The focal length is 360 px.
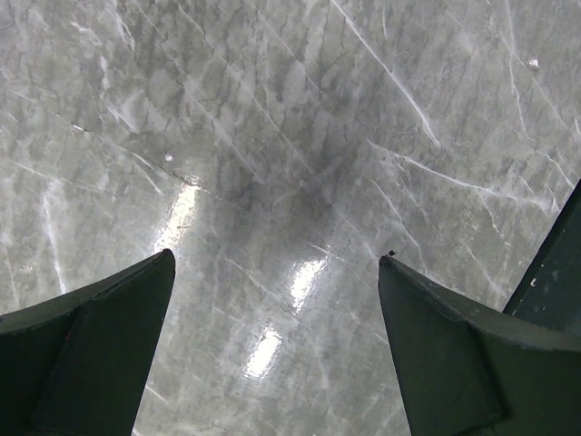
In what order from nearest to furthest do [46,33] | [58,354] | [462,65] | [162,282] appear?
[58,354] < [162,282] < [46,33] < [462,65]

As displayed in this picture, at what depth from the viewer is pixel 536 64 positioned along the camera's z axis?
0.233m

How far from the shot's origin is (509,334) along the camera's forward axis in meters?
0.072

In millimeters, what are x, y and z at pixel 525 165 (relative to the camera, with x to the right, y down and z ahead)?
(162, -38, 242)

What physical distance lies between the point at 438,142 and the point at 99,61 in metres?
0.218

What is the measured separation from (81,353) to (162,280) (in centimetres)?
5.2

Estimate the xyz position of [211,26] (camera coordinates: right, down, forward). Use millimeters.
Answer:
(-46, -116, 212)

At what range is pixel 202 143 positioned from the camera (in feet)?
0.724

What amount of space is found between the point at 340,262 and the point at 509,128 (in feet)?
0.478

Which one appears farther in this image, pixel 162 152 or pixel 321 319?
pixel 321 319

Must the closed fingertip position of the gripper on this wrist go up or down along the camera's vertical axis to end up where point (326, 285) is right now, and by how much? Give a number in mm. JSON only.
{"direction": "down", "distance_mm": 26}

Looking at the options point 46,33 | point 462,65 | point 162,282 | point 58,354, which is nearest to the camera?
point 58,354

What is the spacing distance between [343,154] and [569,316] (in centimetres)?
20.5

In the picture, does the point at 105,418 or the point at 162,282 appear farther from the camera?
the point at 162,282

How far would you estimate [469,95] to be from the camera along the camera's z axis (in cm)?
23.2

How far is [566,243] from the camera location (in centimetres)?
25.2

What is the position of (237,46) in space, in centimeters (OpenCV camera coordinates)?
(-3.1, -10.5, 21.5)

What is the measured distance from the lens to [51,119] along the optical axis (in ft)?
0.691

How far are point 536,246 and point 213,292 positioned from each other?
22.9cm

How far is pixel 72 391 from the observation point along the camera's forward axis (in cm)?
8.1

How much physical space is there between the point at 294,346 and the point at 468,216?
150 millimetres

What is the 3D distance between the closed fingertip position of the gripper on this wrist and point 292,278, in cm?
9.1

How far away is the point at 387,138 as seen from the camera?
0.757ft

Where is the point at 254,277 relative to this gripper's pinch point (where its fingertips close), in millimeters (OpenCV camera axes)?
(-17, 20, 86)

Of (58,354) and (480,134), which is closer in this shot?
(58,354)

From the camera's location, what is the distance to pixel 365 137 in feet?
0.753

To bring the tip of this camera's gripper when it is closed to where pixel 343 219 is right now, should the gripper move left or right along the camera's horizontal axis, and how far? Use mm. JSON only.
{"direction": "right", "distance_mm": 42}
